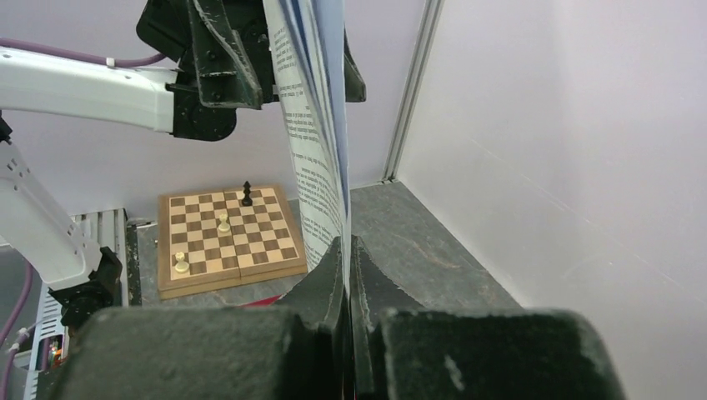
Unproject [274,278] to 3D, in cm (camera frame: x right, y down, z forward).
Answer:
(-15.5, 15.5, 72.4)

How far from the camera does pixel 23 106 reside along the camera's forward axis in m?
0.344

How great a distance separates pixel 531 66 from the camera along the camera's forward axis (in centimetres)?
68.9

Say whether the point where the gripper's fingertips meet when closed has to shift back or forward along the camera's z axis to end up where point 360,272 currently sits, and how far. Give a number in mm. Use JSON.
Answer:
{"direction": "back", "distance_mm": 49}

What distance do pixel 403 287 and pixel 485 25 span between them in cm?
58.4

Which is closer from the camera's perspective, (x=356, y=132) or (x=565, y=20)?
(x=565, y=20)

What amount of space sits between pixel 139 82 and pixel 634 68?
0.681 m

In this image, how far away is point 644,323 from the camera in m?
0.588

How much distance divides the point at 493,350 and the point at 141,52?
2.574ft

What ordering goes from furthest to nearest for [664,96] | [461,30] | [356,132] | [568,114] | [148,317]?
1. [356,132]
2. [461,30]
3. [568,114]
4. [664,96]
5. [148,317]

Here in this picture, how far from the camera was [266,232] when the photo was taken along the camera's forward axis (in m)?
0.789

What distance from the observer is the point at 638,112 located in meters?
0.553

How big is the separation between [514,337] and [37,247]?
22.61 inches

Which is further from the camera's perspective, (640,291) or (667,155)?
(640,291)

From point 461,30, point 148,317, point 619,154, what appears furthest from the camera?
point 461,30

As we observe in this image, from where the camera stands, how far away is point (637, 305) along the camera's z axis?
0.594 meters

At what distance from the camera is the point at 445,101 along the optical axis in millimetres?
894

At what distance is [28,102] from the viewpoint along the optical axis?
13.49 inches

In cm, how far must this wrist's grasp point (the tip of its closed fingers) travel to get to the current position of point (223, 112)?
29.7

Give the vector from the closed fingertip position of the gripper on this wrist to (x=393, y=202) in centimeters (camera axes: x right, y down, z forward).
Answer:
(11.5, -1.3, 84.4)

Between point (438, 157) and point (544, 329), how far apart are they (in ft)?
3.103

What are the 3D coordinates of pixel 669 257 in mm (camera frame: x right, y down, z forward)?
(486, 85, 545)

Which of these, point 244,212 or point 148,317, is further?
point 244,212

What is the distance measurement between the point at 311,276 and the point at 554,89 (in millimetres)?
714

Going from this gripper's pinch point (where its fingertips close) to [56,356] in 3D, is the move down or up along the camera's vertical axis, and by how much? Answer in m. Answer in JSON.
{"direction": "down", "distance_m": 0.218}

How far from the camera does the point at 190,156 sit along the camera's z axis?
2.671 feet

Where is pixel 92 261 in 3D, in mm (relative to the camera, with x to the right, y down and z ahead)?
(-360, 83, 494)
